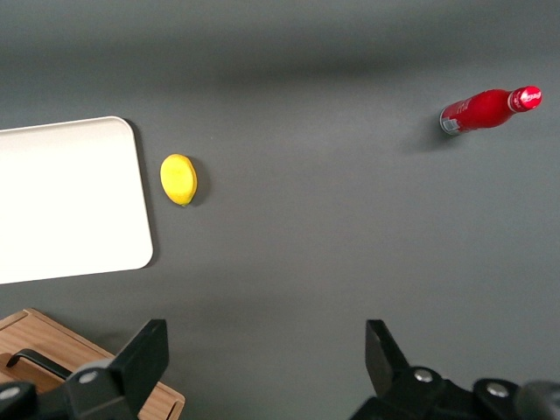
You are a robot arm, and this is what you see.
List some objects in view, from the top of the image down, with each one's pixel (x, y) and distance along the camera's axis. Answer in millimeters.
1. red bottle: [488, 108], 443 mm
2. yellow lemon: [178, 177], 559 mm
3. white tray: [72, 201], 600 mm

